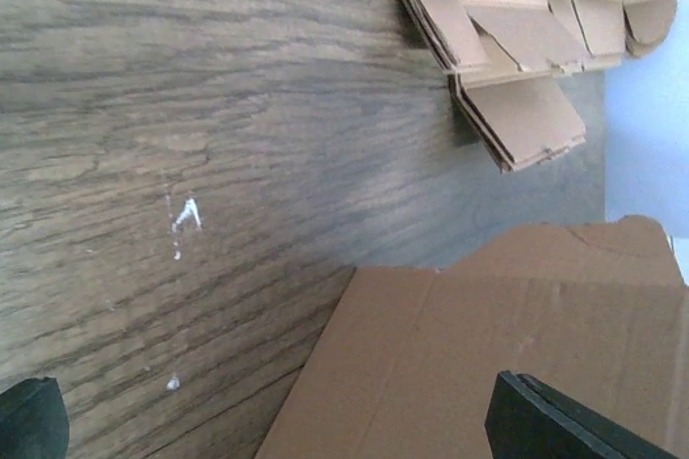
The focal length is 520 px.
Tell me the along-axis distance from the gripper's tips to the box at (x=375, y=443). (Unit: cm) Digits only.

6.2

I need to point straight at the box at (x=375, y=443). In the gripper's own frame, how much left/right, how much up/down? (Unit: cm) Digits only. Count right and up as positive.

[3.6, -8.0]

